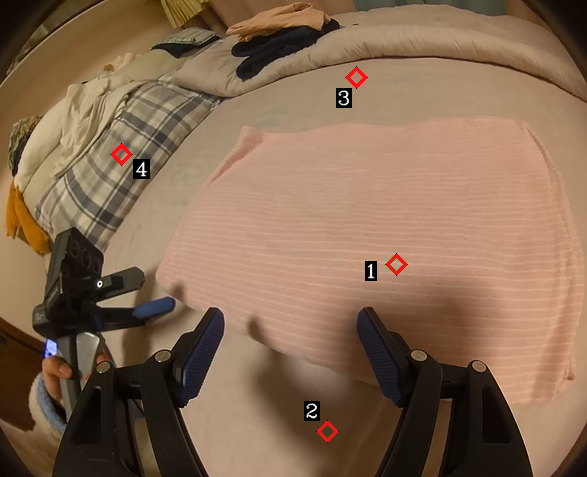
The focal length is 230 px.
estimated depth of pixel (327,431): 9.2 cm.
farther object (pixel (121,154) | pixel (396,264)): Pixel (121,154).
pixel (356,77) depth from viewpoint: 26.1 cm.
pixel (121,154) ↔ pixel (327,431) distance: 59.1 cm.
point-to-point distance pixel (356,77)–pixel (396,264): 31.1 cm.
